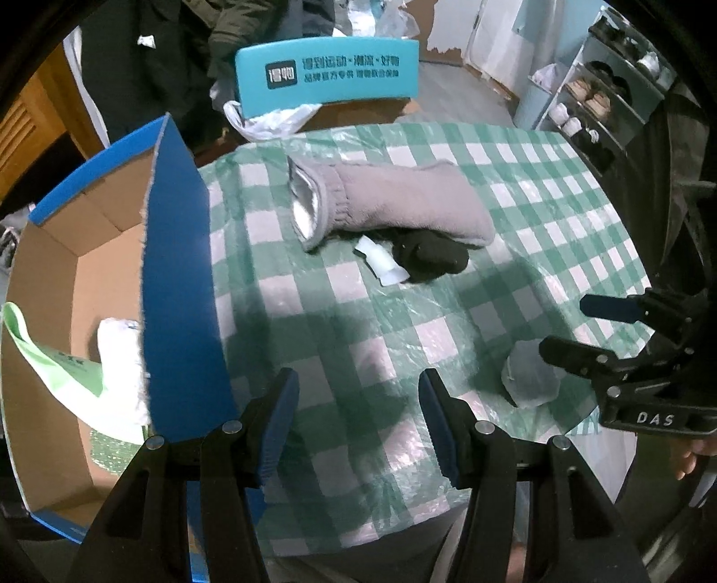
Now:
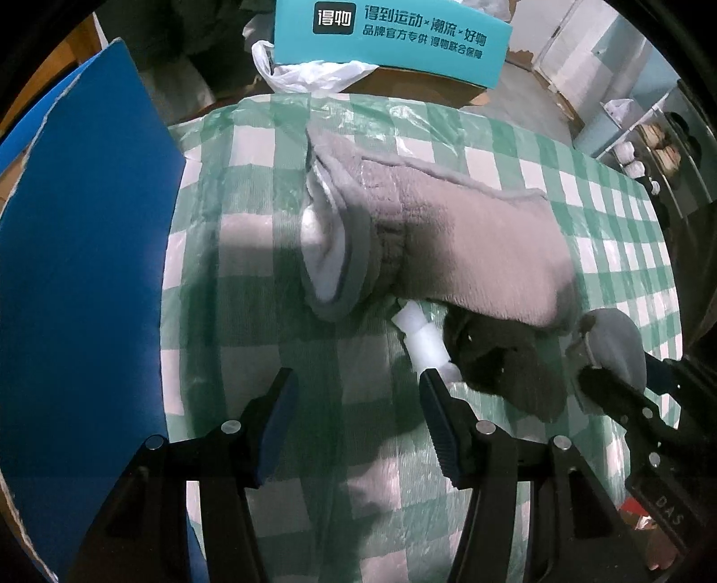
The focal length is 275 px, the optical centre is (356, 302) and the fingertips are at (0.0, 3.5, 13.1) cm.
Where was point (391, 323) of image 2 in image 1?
[356, 252]
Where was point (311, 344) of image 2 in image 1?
[311, 271]
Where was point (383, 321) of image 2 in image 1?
[351, 254]
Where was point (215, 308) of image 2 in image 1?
[252, 262]
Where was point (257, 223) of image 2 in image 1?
[267, 215]
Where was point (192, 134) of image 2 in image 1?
[208, 174]
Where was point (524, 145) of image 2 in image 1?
[432, 134]
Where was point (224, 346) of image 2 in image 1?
[260, 280]
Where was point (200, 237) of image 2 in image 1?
[233, 229]
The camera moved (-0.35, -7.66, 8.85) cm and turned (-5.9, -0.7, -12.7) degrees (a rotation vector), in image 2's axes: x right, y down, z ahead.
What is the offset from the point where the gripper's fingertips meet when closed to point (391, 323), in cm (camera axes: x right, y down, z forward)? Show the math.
Match in image 1: (356, 252)
Lens distortion: small
With the camera's turn undone = (356, 252) rotated by (5.9, 0.7, 12.7) degrees = (374, 224)
Shift in y = 224 − 323 = -99 px
Pixels from centre = 224 − 302 = -78 px
Depth = (focal length × move down − pixels from centre × move ahead) / shift = (275 × (-7.66) − (-78) × 8.85) / (-99) = (-2106.5 − (-690.3)) / (-99) = -1416.2 / (-99) = 14.3 cm
Right of the camera = (x − centre x) × depth / focal length = (391 − 356) × 14.3 / 275 = 1.8 cm
Down from the camera = (y − centre y) × depth / focal length = (323 − 302) × 14.3 / 275 = 1.1 cm
Offset = (right, down, depth) − fingertips = (1.8, 1.1, 14.3) − (0.0, 3.5, 13.1) = (1.8, -2.4, 1.2) cm
Between the fingers? no
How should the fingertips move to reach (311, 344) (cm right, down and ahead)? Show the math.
Match in image 1: (311, 271)
Lens distortion: small
With the camera's turn undone = (311, 271) rotated by (5.9, 0.7, 12.7) degrees = (325, 233)
Shift in y = 233 − 344 = -111 px
Pixels from centre = 233 − 302 = -69 px
Depth = (focal length × move down − pixels from centre × move ahead) / shift = (275 × (-7.66) − (-69) × 8.85) / (-111) = (-2106.5 − (-610.65)) / (-111) = -1495.85 / (-111) = 13.5 cm
Right of the camera = (x − centre x) × depth / focal length = (311 − 356) × 13.5 / 275 = -2.2 cm
Down from the camera = (y − centre y) × depth / focal length = (344 − 302) × 13.5 / 275 = 2.1 cm
Offset = (right, down, depth) − fingertips = (-2.2, 2.1, 13.5) − (0.0, 3.5, 13.1) = (-2.2, -1.4, 0.4) cm
Between the fingers? maybe
